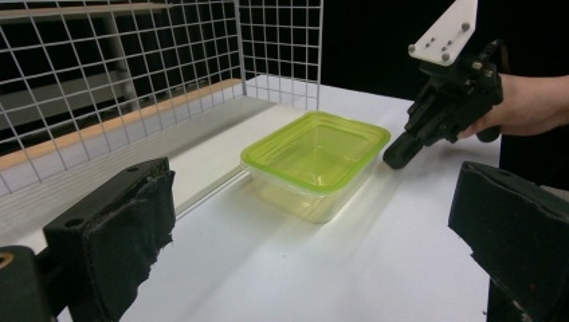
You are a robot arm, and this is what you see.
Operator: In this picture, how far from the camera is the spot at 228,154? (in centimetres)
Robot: 36.0 cm
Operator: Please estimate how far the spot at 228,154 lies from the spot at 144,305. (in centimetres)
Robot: 19.2 cm
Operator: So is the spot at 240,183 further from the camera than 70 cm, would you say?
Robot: Nope
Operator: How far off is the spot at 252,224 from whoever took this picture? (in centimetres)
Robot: 27.5 cm
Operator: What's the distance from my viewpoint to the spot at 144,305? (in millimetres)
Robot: 206 mm
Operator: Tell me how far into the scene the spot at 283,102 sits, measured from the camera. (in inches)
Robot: 21.6 in
